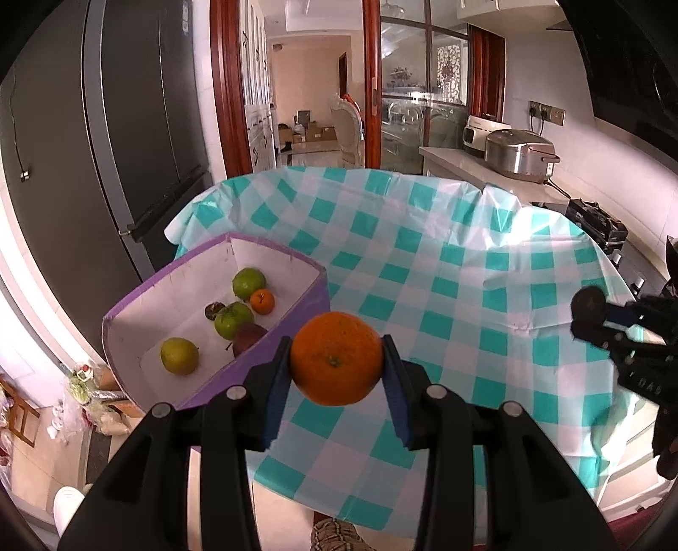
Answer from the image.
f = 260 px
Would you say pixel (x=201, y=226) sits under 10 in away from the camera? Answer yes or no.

no

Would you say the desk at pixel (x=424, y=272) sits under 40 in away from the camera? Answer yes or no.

yes

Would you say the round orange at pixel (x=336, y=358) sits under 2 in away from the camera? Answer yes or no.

no

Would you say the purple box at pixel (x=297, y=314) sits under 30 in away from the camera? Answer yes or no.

yes

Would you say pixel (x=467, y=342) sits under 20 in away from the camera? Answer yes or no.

yes

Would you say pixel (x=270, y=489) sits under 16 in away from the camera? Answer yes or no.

yes

